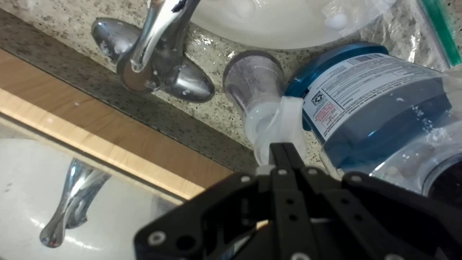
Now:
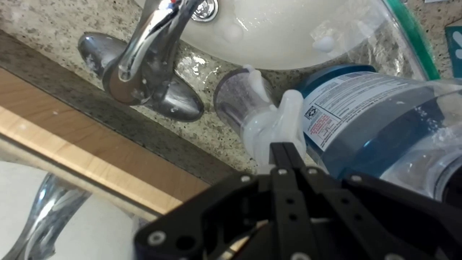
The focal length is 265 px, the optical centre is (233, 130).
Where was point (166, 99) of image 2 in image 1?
[178, 82]
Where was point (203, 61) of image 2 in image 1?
[213, 43]
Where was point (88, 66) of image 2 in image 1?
[103, 52]
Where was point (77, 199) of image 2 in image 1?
[102, 177]
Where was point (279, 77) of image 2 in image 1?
[289, 57]
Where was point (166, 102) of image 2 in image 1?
[178, 85]
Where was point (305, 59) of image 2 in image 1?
[316, 38]
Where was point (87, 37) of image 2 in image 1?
[99, 23]
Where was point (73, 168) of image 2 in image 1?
[96, 156]
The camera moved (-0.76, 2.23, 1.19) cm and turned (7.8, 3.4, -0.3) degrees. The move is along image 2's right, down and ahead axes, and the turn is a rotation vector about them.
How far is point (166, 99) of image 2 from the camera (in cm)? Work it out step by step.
Match in image 1: (178, 82)
Lens distortion: small
Without the rotation = (178, 82) rotated by (-7.8, -3.4, 0.3) degrees = (162, 118)
Disparity in y = 118 - 99 = 19 px
Pixels from centre = 118 - 130 = -12 px
Depth = (focal length * move down - pixels from centre * move ahead) / disparity = (265 * 2.23 - (-12) * 1.19) / 19 = (590.95 - (-14.28)) / 19 = 605.23 / 19 = 31.9 cm
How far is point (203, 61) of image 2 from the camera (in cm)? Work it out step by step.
Match in image 1: (213, 43)
Lens distortion: small
Without the rotation = (213, 43) rotated by (-7.8, -3.4, 0.3) degrees = (198, 81)
Disparity in y = 81 - 61 = 20 px
Pixels from centre = 81 - 130 = -49 px
Depth = (focal length * move down - pixels from centre * move ahead) / disparity = (265 * 2.23 - (-49) * 1.19) / 20 = (590.95 - (-58.31)) / 20 = 649.26 / 20 = 32.5 cm
